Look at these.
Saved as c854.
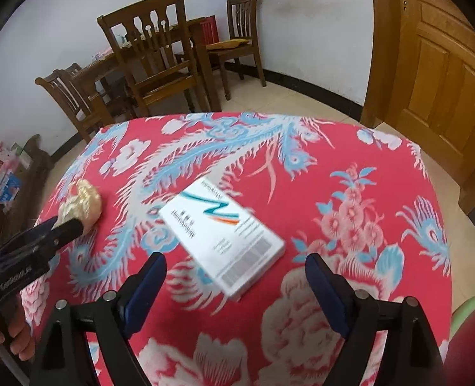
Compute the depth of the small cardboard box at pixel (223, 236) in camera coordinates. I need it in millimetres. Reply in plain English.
That's 127 millimeters.
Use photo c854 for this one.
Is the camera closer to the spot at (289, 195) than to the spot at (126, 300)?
No
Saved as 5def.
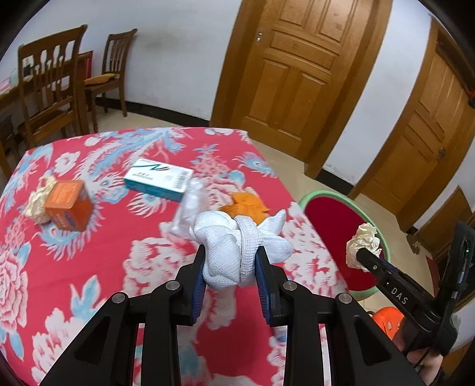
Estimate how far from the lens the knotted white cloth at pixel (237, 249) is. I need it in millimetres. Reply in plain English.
Estimated at 110 millimeters.
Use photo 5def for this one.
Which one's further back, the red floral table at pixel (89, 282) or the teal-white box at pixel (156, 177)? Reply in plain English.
The teal-white box, I'd say.
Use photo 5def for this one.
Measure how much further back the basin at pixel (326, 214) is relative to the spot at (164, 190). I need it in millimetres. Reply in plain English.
Close to 185 millimeters.
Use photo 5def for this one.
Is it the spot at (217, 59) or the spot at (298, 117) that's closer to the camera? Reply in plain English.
The spot at (217, 59), it seems.
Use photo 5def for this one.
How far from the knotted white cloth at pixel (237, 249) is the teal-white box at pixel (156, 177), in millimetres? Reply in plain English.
Best guess: 169 millimeters.
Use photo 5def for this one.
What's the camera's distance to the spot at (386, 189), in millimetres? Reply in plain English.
The spot at (386, 189) sits about 1356 millimeters away.
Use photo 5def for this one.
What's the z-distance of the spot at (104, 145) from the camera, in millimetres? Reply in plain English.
Roughly 278 millimeters.
